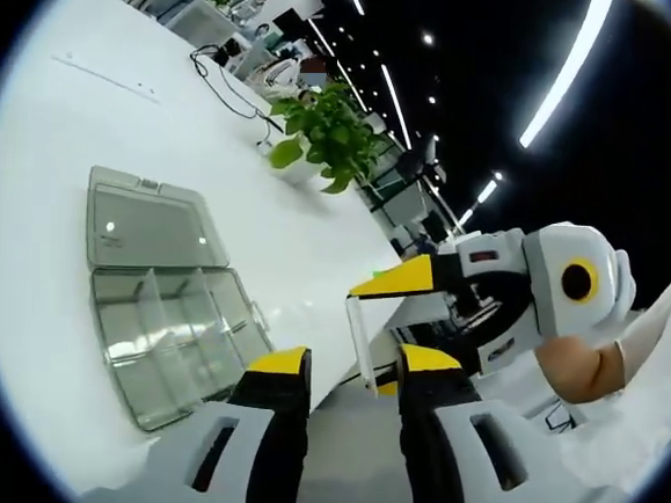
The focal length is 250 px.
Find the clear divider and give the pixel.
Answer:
(362, 341)

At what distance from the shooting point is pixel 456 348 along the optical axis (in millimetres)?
123

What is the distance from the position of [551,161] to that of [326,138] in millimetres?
3276

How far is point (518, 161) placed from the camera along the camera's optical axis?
2.74 meters

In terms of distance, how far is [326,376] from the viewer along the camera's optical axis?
338mm

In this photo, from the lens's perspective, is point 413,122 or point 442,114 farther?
point 413,122

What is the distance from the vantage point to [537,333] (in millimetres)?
122

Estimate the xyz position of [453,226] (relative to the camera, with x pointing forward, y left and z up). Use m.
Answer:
(5.026, -2.650, 0.548)

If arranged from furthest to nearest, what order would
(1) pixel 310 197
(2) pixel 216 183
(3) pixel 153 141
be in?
(1) pixel 310 197 > (2) pixel 216 183 > (3) pixel 153 141

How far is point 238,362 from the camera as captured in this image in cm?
22.8

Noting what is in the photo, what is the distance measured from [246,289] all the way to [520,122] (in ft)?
11.82

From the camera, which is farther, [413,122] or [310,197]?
[413,122]

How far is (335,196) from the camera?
1.11 metres

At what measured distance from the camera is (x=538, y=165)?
2.36 metres

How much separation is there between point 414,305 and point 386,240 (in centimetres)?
54.3

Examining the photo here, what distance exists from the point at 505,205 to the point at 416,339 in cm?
303.9

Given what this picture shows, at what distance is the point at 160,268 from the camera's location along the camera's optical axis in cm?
16.9

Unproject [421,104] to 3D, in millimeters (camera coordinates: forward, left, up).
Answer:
(4039, -1681, 2933)
